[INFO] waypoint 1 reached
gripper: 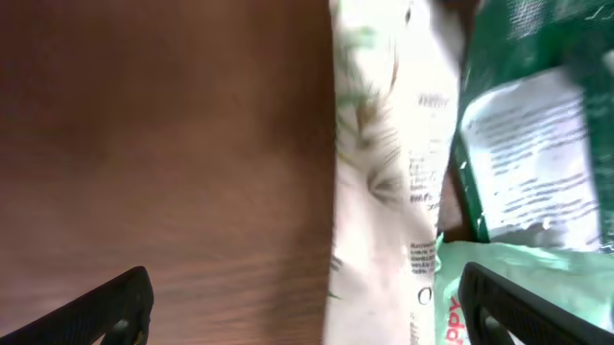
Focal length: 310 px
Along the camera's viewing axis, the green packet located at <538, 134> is 14.3 centimetres out.
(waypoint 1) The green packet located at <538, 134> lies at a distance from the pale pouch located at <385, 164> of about 8.9 centimetres.
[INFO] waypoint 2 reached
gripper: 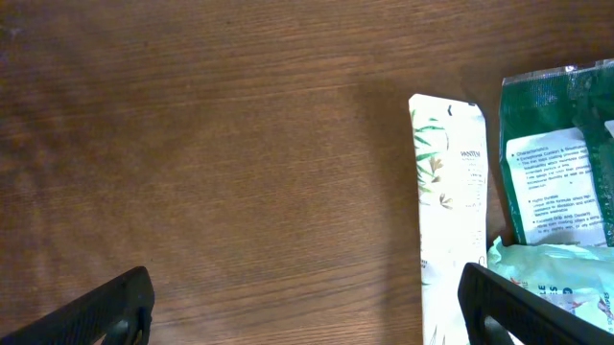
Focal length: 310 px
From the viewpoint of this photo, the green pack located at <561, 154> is 21.8 centimetres away.
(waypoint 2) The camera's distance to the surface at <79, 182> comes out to 24.1 centimetres.
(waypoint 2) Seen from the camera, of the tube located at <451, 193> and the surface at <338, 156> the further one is the surface at <338, 156>.
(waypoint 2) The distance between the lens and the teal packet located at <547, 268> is 20.4 centimetres.
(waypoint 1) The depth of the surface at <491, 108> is 14.3 centimetres.
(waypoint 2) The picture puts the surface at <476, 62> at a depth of 23.9 centimetres.
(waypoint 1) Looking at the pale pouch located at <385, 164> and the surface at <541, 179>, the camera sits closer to the pale pouch located at <385, 164>.
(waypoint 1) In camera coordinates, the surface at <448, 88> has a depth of 12.8 centimetres.
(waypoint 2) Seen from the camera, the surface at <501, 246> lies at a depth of 22.4 centimetres.
